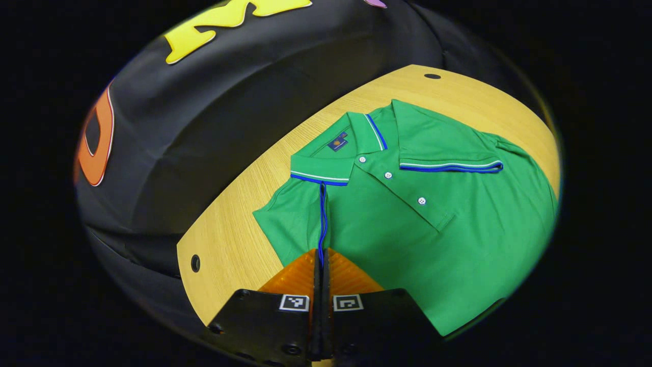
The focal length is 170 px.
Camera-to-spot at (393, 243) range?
0.15 meters
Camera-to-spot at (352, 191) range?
0.20 meters
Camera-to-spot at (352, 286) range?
0.08 meters
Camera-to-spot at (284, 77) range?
0.25 meters
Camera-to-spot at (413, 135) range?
0.20 meters
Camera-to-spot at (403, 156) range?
0.19 meters
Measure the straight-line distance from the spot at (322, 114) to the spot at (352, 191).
0.25 meters
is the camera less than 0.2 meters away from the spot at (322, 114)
No
